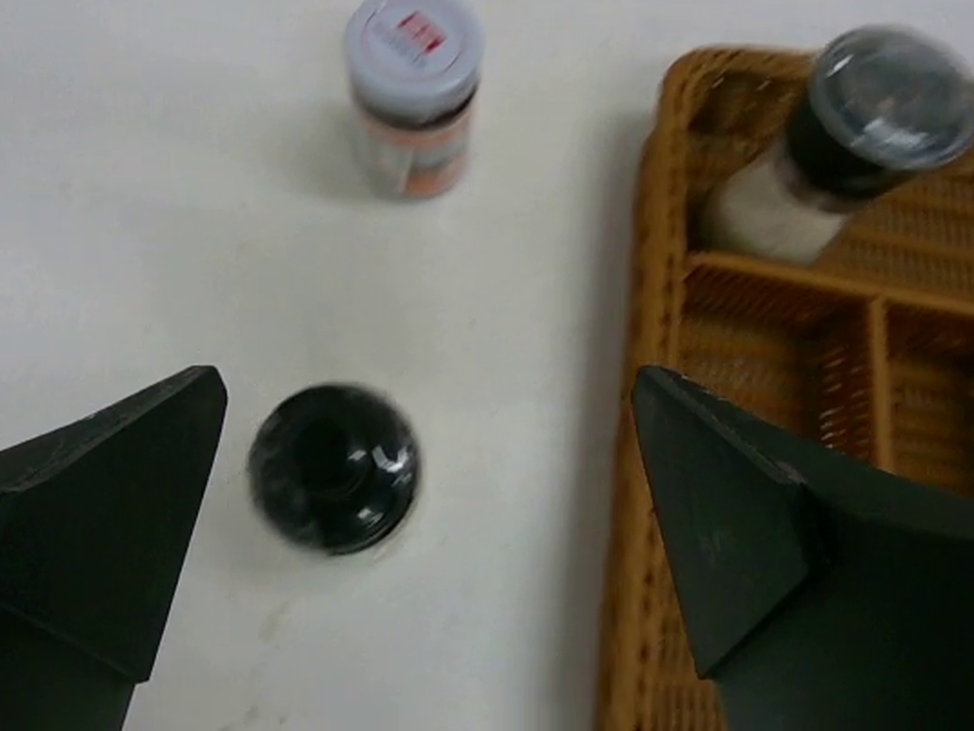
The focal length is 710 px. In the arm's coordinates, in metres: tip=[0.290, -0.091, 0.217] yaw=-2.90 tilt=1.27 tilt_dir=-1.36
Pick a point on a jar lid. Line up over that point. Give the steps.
Jar lid: at (411, 39)
Going straight down, the gripper lands at: (408, 463)
Error right in the picture ≈ -0.001 m
Error up in the picture ≈ 0.187 m
Picture right, in the arm's axes = (cos(yaw), sin(yaw)) = (cos(-2.90), sin(-2.90)) = (-0.971, -0.239)
Picture up, in the arm's axes = (-sin(yaw), cos(yaw)) = (0.239, -0.971)
Move = error right × picture right + error up × picture up = -0.001 × (-0.971, -0.239) + 0.187 × (0.239, -0.971) = (0.046, -0.181) m
Target = tip + move = (0.290, -0.091) + (0.046, -0.181) = (0.336, -0.272) m
Length of the move = √(0.046² + (-0.181)²) = 0.187 m
Lined up already (within 0.02 m)? 0.187 ≥ 0.02, so no
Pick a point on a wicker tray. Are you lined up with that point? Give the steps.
Wicker tray: at (904, 366)
Going straight down, the gripper lands at: (408, 463)
Error right in the picture ≈ 0.259 m
Error up in the picture ≈ 0.066 m
Picture right, in the arm's axes = (cos(yaw), sin(yaw)) = (cos(-2.90), sin(-2.90)) = (-0.971, -0.239)
Picture up, in the arm's axes = (-sin(yaw), cos(yaw)) = (0.239, -0.971)
Move = error right × picture right + error up × picture up = 0.259 × (-0.971, -0.239) + 0.066 × (0.239, -0.971) = (-0.236, -0.126) m
Target = tip + move = (0.290, -0.091) + (-0.236, -0.126) = (0.054, -0.217) m
Length of the move = √((-0.236)² + (-0.126)²) = 0.268 m
Lined up (within 0.02 m)? 0.268 ≥ 0.02, so no
